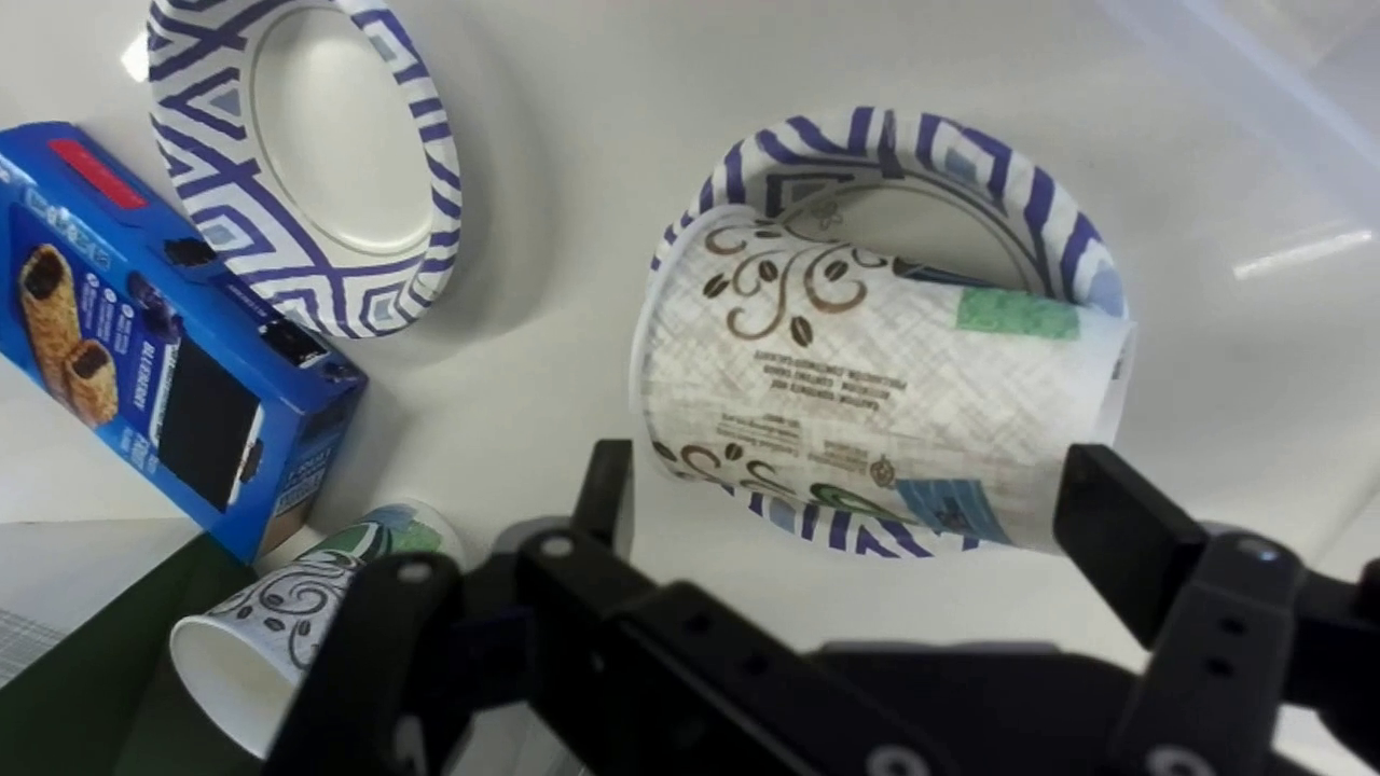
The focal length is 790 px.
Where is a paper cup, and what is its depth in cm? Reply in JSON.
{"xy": [863, 378], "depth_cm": 18.5}
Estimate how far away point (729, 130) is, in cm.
26.6
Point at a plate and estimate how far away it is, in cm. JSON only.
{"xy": [1061, 233], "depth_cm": 20.5}
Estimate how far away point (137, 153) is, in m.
0.388
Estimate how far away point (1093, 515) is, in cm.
14.5
